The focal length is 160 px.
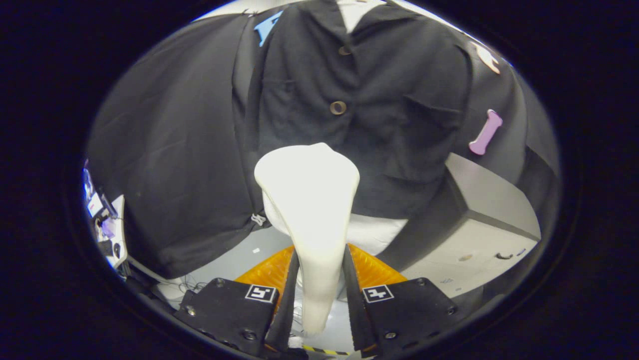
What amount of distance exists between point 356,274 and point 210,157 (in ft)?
3.070

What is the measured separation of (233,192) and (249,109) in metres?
0.909

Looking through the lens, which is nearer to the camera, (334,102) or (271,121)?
(334,102)

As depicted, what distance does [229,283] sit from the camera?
0.197 ft

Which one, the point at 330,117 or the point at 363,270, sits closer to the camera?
the point at 363,270

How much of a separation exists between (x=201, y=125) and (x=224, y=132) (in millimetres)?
155

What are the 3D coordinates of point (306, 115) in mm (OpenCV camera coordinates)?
(-26, -111, 215)

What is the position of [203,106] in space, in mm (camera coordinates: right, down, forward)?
(-595, -431, 527)

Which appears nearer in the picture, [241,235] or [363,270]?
[363,270]

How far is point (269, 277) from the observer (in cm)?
8.1

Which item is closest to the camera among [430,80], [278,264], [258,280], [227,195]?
[258,280]

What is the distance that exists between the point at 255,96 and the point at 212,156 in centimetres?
70.4

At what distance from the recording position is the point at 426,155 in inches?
7.72

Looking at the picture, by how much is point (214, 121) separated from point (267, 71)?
0.663 meters

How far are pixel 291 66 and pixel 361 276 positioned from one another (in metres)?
0.296

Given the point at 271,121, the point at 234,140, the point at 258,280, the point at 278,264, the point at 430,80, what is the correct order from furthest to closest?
the point at 234,140 → the point at 271,121 → the point at 430,80 → the point at 278,264 → the point at 258,280

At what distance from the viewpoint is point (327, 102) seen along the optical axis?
19.6cm

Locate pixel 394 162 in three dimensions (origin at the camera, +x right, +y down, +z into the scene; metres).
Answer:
(0.100, -0.032, 0.211)

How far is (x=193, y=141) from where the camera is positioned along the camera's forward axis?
0.583 meters

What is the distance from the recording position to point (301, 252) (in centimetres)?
12.1

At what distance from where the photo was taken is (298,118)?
220 millimetres

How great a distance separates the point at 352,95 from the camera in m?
0.179

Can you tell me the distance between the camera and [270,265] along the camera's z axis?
0.318 feet
